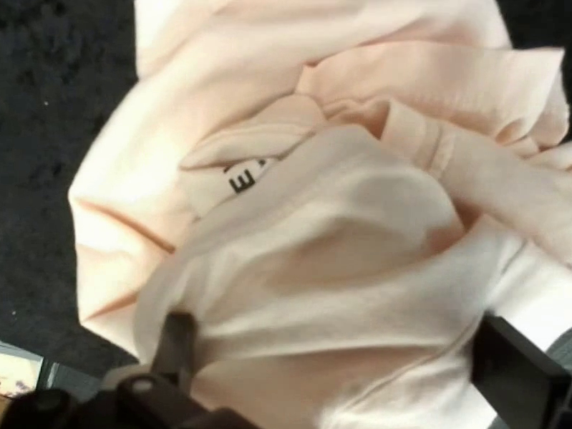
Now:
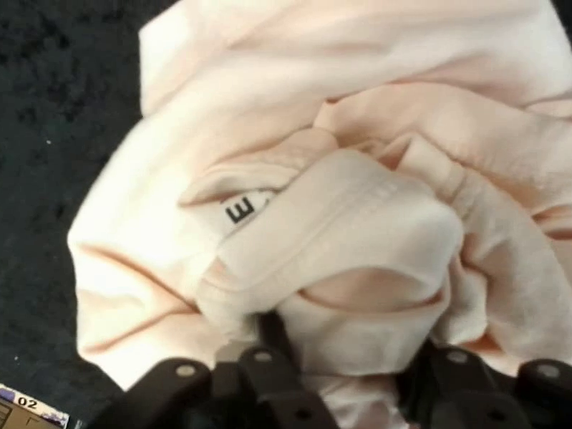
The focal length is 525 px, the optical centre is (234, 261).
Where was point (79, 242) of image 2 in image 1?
[79, 199]
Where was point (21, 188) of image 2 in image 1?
[18, 147]
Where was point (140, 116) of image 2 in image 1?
[136, 78]
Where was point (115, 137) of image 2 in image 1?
[111, 98]
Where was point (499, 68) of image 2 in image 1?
[444, 28]
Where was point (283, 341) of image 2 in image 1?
moved
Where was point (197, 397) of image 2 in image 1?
on the gripper
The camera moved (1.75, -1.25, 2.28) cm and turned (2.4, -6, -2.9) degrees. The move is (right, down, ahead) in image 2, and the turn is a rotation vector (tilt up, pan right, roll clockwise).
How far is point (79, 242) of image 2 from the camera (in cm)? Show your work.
In image 1: (79, 199)
Lens distortion: small
Without the rotation = (79, 199) rotated by (-2.4, 6, 2.9) degrees = (140, 216)
Disparity in x = 140 - 79 = 61 px
Pixels from centre = 140 - 234 = -94 px
Depth = (focal length × move right - pixels from centre × move ahead) / disparity = (525 × 1.75 - (-94) × 2.28) / 61 = (918.75 - (-214.32)) / 61 = 1133.07 / 61 = 18.6 cm
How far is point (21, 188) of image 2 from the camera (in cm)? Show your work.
In image 1: (18, 147)
Lens distortion: small
Without the rotation = (18, 147) rotated by (-2.4, 6, 2.9) degrees = (86, 165)
Disparity in x = 86 - 21 = 65 px
Pixels from centre = 86 - 234 = -148 px
Depth = (focal length × move right - pixels from centre × move ahead) / disparity = (525 × 1.75 - (-148) × 2.28) / 65 = (918.75 - (-337.44)) / 65 = 1256.19 / 65 = 19.3 cm
